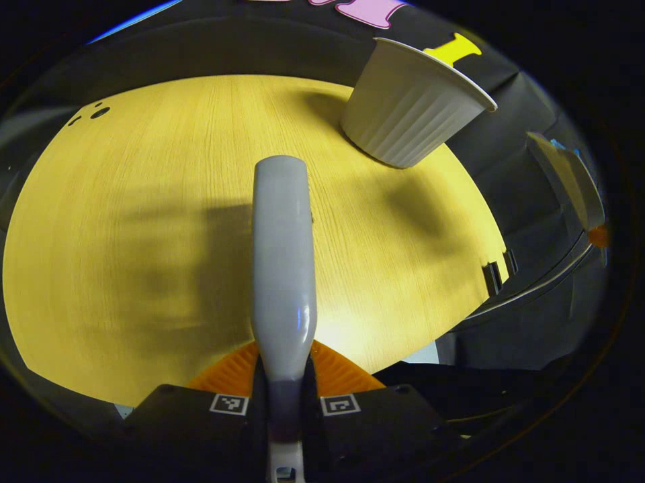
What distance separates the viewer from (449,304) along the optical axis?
0.901ft

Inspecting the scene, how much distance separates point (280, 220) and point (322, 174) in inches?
7.19

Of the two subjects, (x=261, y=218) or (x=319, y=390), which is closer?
(x=319, y=390)

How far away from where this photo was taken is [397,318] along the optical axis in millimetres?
228

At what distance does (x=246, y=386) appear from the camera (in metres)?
0.072

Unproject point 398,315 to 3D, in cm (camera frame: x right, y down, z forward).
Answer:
(9.2, 9.7, 23.0)

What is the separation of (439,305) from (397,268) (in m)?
0.102

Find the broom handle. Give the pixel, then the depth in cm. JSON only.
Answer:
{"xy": [282, 268], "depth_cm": 9.7}

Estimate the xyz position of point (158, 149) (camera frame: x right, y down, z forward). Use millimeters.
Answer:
(-201, -137, 189)

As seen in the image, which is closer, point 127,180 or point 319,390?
point 319,390

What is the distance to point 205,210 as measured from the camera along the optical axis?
186mm

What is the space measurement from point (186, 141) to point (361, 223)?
0.254m

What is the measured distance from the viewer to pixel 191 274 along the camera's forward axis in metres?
0.161

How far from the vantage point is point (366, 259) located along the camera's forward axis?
23.9 cm

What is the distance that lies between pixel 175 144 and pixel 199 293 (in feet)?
0.709

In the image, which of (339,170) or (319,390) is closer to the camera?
(319,390)

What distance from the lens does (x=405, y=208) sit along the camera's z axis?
0.982 ft

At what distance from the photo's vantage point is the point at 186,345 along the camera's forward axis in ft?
0.449
